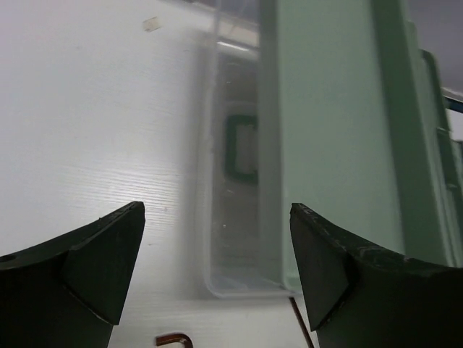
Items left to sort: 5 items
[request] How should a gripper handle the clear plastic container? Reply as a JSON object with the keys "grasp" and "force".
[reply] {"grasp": "pinch one thin wall near its edge", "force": "gentle, so the plastic does not bend or crack"}
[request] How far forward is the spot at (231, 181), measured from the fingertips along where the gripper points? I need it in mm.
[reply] 196 millimetres more.
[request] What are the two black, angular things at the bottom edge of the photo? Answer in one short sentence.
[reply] They are the fingers of the gripper.
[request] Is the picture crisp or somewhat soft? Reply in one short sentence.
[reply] The picture is somewhat soft, with fine details looking blurred.
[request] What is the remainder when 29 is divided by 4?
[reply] The remainder is 1
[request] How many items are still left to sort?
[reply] 5 items
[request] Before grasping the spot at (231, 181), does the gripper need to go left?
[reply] No.
